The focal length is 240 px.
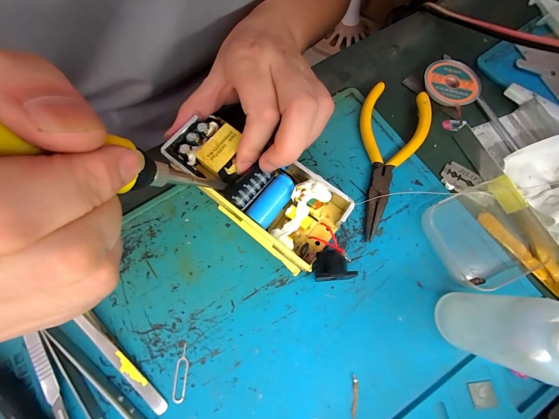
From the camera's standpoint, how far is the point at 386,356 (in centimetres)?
15.3

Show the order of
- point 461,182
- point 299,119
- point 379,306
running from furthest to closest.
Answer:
point 461,182 > point 379,306 > point 299,119

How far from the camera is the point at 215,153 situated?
0.168 metres

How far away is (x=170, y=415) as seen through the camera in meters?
0.146

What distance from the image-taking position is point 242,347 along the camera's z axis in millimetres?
157

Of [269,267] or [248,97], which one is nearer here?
[248,97]

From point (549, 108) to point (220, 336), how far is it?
298 millimetres

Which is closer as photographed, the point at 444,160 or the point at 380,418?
the point at 380,418

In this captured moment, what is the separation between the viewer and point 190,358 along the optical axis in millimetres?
155

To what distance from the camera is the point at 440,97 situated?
0.196 m

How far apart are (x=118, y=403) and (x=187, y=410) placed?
0.132 feet

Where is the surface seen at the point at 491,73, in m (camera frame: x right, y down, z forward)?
(0.186, -0.120, 0.210)

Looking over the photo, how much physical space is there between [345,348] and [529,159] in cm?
19.5

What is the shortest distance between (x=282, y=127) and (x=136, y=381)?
181mm

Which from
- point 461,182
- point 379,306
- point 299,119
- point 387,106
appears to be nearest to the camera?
point 299,119

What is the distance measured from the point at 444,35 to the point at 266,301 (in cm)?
28.8

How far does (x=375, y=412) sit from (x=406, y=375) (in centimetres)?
2.9

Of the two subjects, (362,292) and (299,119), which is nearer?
(299,119)

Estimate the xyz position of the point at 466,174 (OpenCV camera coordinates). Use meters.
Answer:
(0.147, -0.027, 0.188)

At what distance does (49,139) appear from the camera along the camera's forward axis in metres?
0.064

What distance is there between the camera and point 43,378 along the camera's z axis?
5.88 inches

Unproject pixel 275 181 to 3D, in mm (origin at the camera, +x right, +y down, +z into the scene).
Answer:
(-3, -20, 166)

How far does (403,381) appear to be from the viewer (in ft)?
0.487
